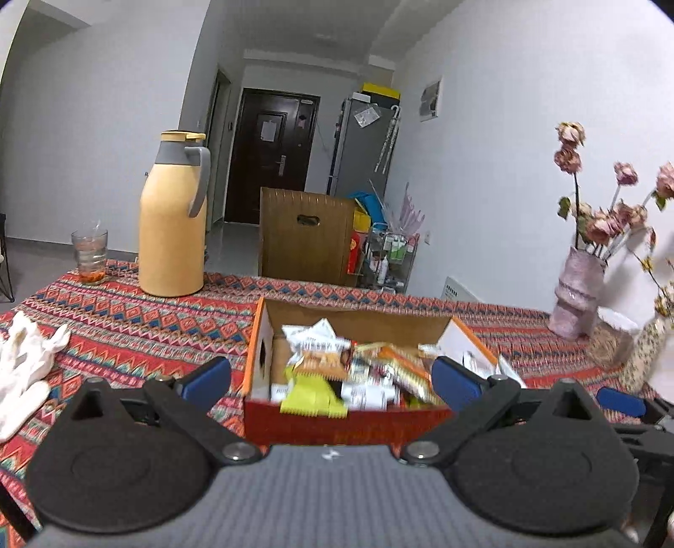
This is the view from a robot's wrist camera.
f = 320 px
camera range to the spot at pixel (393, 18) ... 2.14 m.
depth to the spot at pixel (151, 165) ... 2.30 m.
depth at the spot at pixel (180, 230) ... 0.52 m.
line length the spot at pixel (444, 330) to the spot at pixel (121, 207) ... 2.94 m.
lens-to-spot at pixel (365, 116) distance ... 2.81 m.
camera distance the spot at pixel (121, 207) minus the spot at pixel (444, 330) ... 1.85 m.
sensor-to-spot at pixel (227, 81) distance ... 3.27 m.
